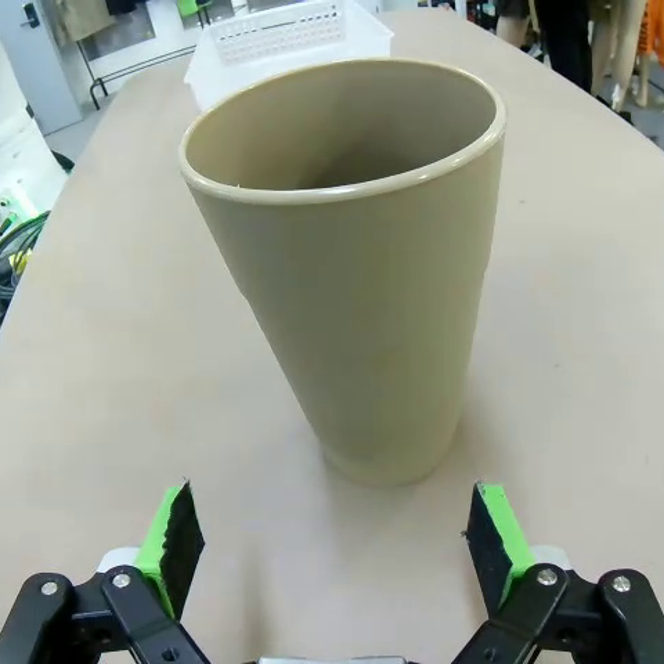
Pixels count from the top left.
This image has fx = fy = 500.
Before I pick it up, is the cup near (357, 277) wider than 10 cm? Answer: no
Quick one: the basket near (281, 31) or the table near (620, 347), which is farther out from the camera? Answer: Probably the basket.
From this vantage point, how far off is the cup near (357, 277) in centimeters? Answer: 11.4 cm.
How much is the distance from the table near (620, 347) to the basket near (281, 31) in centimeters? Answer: approx 63.8 cm
